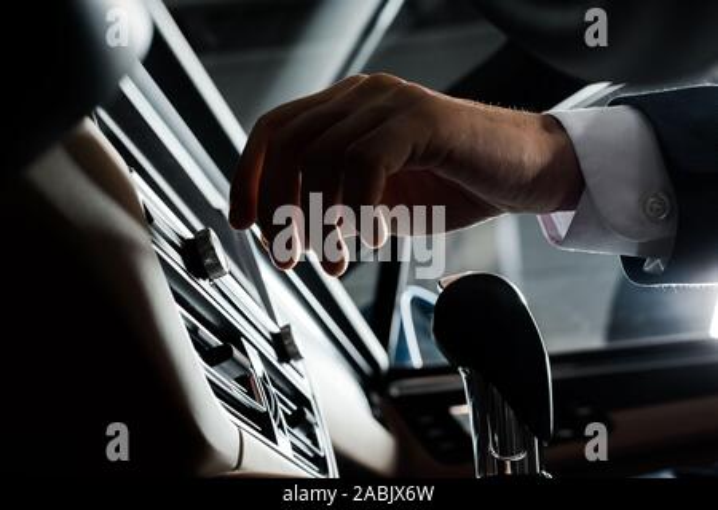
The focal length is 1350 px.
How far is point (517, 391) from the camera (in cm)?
66.3
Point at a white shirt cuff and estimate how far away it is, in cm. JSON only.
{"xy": [616, 187], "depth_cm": 80.6}
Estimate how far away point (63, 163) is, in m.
0.62
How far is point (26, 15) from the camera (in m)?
0.45
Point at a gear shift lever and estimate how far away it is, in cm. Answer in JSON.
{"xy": [498, 372], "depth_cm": 66.5}
